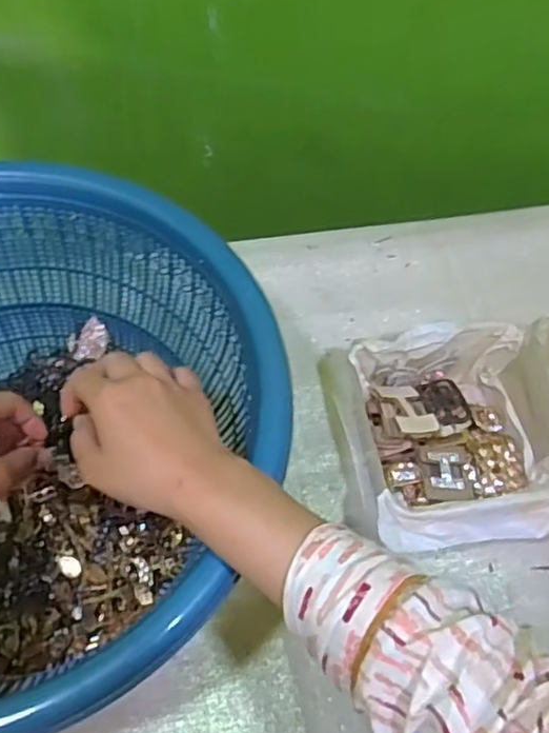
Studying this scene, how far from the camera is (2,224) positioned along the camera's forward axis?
553 mm

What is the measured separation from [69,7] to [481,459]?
0.95 metres

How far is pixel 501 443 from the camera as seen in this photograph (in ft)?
2.01

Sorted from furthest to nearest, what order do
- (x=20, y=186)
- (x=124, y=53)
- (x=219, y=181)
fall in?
(x=219, y=181)
(x=124, y=53)
(x=20, y=186)

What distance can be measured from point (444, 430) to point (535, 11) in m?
0.87

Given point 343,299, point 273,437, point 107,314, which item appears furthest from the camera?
point 343,299

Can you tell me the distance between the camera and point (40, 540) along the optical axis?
0.53 metres

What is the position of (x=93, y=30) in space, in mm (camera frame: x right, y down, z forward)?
(-290, -539, 1122)

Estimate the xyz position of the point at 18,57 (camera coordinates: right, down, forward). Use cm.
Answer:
(-42.3, -51.0, 116.1)

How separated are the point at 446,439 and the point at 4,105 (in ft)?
3.34

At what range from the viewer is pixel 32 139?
1.28 meters

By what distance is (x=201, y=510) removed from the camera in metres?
0.35

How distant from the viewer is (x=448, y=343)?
615 millimetres

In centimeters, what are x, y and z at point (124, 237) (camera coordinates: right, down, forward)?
(-11.6, -10.0, 54.2)

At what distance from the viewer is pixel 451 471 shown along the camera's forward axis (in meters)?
0.58

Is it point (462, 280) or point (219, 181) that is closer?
point (462, 280)

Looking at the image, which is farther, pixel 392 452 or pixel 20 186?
pixel 392 452

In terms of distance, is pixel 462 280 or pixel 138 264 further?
pixel 462 280

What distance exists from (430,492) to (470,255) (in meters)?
0.32

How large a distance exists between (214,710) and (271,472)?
22.2cm

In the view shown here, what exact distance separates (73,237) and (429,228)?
0.43m

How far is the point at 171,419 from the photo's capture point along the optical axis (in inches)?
15.06

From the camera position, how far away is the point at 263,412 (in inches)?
16.75
